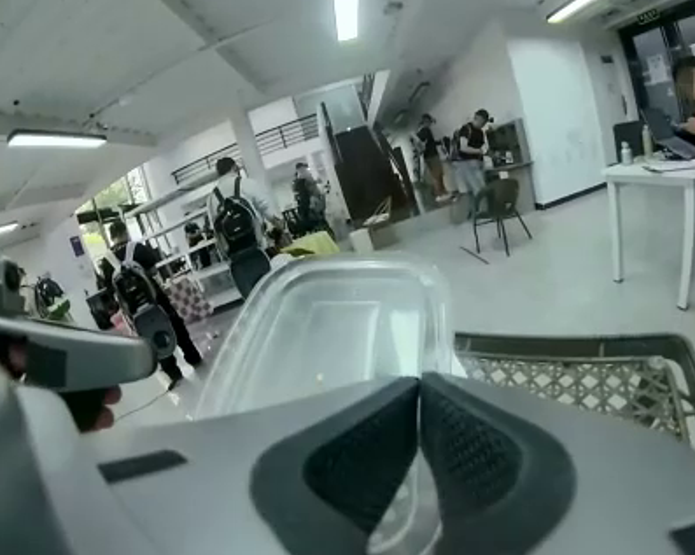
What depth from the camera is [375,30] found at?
7.931ft

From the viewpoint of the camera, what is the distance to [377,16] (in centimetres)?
212.6

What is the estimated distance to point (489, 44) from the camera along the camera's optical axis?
7.934ft

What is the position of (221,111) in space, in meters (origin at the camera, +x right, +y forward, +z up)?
(-1.958, 3.423, 2.315)

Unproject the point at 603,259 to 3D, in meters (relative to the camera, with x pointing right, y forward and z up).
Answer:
(1.884, 1.389, 0.082)

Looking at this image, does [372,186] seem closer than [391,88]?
No

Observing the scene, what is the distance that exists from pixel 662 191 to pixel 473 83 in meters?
3.23

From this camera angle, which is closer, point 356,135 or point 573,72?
point 573,72

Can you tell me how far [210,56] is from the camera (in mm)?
2067

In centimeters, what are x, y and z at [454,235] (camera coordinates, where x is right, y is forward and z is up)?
(140.1, 326.4, 54.9)

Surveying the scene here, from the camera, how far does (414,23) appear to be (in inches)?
81.79

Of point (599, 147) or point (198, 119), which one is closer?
point (599, 147)

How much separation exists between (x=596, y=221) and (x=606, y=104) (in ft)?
7.67

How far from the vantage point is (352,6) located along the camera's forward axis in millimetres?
1463

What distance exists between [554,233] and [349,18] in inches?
110.45

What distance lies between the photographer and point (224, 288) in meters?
4.48

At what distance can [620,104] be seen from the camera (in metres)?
2.10

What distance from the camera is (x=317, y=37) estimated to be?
7.793 feet

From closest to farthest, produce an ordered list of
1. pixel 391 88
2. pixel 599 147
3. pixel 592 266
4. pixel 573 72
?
pixel 592 266
pixel 573 72
pixel 599 147
pixel 391 88

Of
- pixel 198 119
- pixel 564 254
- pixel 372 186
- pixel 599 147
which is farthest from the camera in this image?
pixel 372 186

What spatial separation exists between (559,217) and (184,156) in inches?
345.63

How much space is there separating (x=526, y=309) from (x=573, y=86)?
11.434ft

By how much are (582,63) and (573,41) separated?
1.227ft
